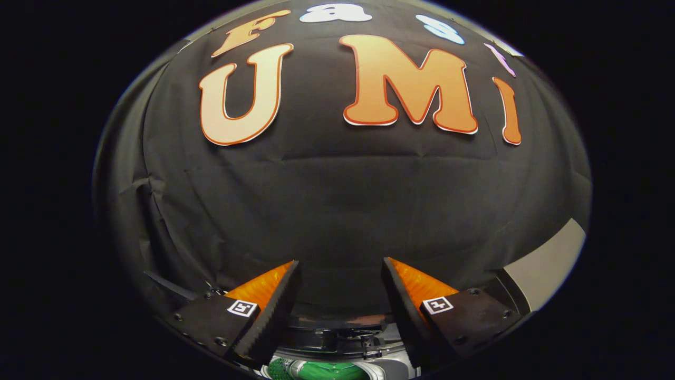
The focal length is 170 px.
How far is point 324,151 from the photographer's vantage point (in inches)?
14.91

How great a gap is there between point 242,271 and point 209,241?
20.9 cm

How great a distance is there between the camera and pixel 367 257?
1.635ft

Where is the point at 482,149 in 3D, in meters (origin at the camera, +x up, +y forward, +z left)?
(0.151, 0.364, -0.428)

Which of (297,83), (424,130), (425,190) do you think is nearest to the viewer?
(297,83)

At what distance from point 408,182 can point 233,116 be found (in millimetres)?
503

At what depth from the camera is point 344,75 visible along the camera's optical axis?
30.3 cm

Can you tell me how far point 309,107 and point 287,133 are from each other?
88mm

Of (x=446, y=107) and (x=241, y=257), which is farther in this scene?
(x=241, y=257)

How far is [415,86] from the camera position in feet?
1.007

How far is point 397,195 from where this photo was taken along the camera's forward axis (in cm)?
41.9

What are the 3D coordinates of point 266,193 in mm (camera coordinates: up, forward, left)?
(-2, 422, 204)

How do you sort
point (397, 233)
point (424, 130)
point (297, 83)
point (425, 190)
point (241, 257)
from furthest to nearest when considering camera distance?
point (241, 257)
point (397, 233)
point (425, 190)
point (424, 130)
point (297, 83)

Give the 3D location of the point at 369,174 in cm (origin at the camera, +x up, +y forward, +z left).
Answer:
(5.0, 39.9, -6.6)

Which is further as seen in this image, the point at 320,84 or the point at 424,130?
the point at 424,130

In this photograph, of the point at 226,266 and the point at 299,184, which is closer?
the point at 299,184

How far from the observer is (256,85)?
0.303 metres

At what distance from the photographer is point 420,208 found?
1.421 ft

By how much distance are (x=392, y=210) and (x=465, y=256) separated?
0.469 metres

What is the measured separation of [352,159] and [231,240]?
0.533 m

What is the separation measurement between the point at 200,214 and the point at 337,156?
1.829 feet

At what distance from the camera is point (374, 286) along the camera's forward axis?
1.841ft

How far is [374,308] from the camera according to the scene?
623 millimetres
